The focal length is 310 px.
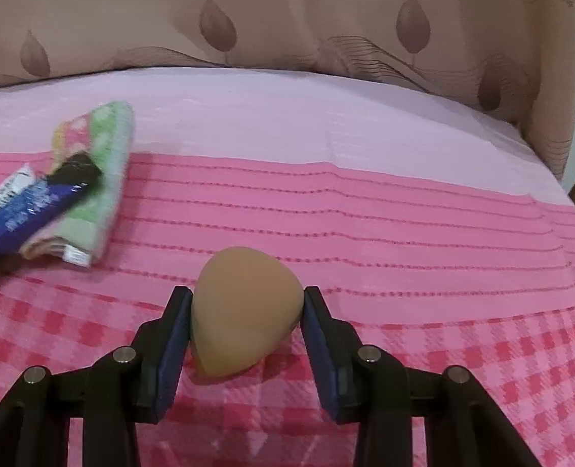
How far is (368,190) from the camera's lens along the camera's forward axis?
0.23 m

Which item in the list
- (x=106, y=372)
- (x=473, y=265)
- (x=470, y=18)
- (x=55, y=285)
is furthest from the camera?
(x=470, y=18)

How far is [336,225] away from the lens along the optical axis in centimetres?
19.8

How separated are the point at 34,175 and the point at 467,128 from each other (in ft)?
1.51

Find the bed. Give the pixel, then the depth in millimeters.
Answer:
[349, 134], 277 millimeters

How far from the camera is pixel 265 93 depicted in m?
0.32

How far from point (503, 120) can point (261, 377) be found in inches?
20.90

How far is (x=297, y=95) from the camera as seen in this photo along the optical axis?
32.2 centimetres

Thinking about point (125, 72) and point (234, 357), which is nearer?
point (234, 357)

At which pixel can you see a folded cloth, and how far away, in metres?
(101,155), 0.164 metres

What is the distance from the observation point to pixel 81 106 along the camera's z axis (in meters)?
0.28

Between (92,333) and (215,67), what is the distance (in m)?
0.37

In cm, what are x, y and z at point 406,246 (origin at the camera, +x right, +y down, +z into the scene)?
(7.7, 0.9, 19.2)

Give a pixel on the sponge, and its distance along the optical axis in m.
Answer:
[246,316], 0.101 m

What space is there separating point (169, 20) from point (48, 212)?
31.4 cm

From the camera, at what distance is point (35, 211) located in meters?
0.13

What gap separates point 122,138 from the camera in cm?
17.6

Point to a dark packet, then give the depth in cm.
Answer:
(19, 220), 12.3 cm

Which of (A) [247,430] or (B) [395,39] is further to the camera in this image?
(B) [395,39]

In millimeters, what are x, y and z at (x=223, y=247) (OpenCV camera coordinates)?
(-36, 8, 175)

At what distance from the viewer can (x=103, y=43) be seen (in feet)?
1.02
